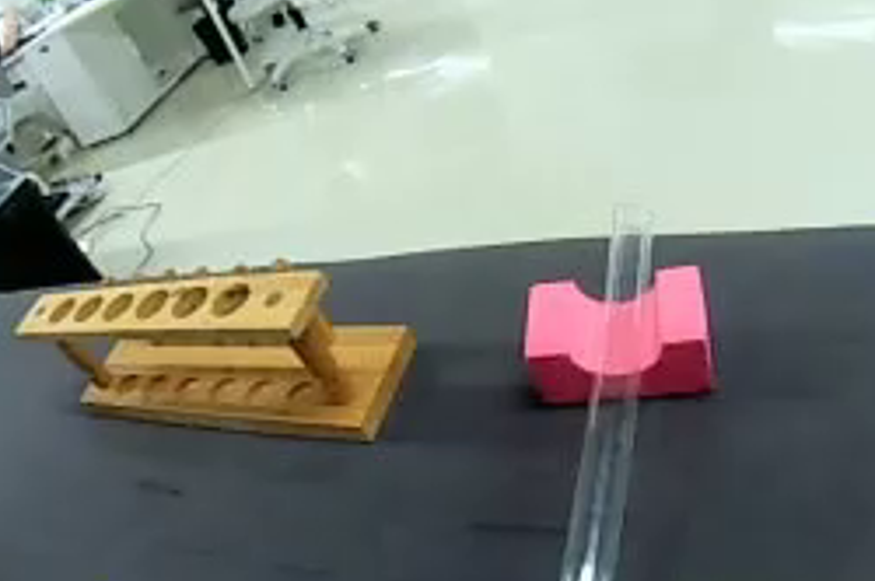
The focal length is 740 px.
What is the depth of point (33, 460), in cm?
47.1
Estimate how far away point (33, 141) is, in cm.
376.4
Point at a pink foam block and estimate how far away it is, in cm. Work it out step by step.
Location: (568, 327)
Edges: (528, 342), (706, 328)
Span in the image = sqrt((706 - 528)^2 + (342 - 328)^2) = 179 px
Physical span ≈ 7.7 cm
Distance from the camera = focal length * physical span / span in the image = 740 * 7.7 / 179 = 31.8 cm
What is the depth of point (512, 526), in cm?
30.5
